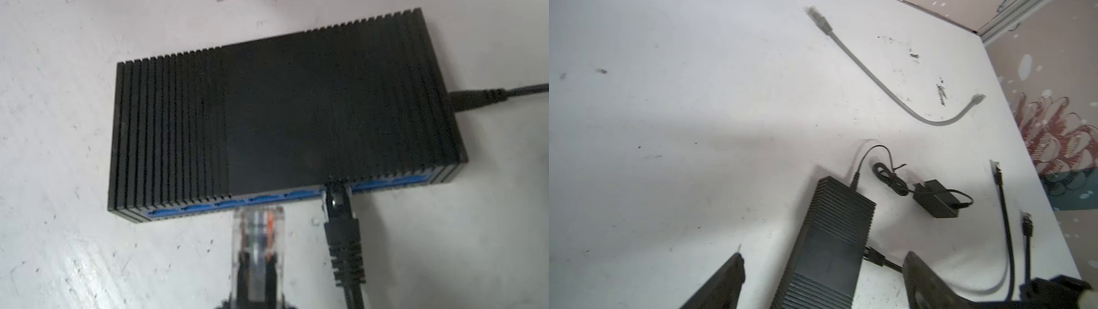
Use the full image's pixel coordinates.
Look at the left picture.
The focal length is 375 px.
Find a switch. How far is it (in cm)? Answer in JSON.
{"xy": [284, 119], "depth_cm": 15.3}
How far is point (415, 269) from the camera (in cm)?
14.8
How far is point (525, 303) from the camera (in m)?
0.139
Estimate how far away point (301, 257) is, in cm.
15.7
